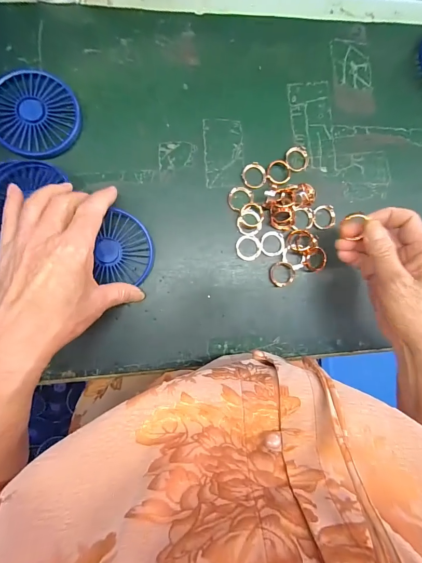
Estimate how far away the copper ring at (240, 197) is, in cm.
34.3
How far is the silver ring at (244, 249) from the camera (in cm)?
34.6
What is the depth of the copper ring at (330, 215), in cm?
35.6
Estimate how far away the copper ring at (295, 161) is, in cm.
35.4
